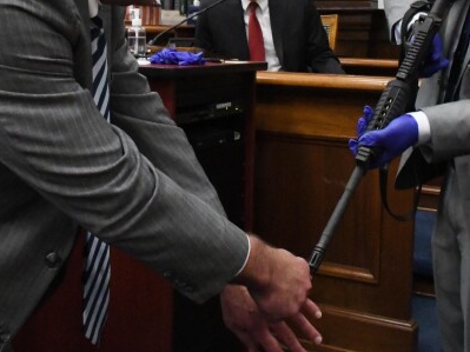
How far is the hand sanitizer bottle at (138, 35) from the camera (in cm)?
249.4
